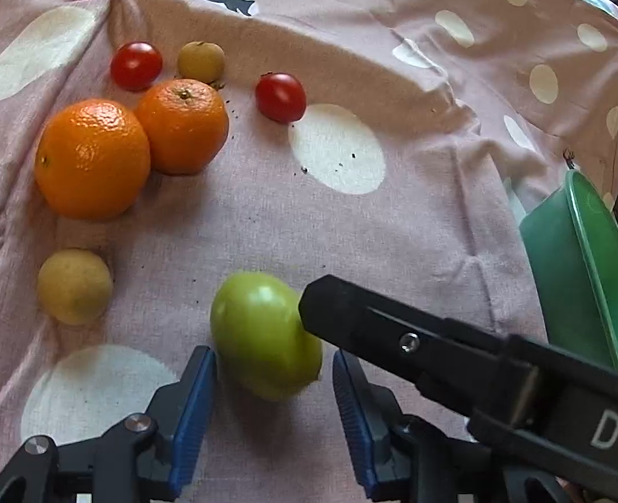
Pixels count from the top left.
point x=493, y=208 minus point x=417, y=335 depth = 136 mm
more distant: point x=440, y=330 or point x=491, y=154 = Point x=491, y=154
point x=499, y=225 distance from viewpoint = 208 mm
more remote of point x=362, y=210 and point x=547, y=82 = Point x=547, y=82
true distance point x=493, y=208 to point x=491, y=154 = 54 mm
